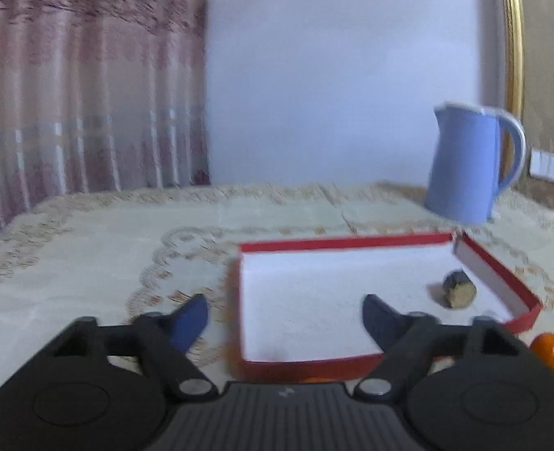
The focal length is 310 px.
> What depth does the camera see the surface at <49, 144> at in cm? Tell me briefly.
Maybe 67.3 centimetres.
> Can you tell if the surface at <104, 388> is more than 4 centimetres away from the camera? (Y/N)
Y
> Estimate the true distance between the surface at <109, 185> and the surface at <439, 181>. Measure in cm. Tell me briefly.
Close to 95.9 centimetres.
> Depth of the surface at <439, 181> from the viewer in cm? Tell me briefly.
54.6 centimetres, roughly.
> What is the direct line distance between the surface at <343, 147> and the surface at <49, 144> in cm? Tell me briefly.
Roughly 104.1 centimetres in a straight line.
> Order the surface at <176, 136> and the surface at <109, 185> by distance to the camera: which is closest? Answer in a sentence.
The nearer one is the surface at <109, 185>.
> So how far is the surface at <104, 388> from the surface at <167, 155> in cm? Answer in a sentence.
The distance is about 126.7 centimetres.
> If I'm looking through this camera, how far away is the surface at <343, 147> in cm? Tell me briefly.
Approximately 117.1 centimetres.
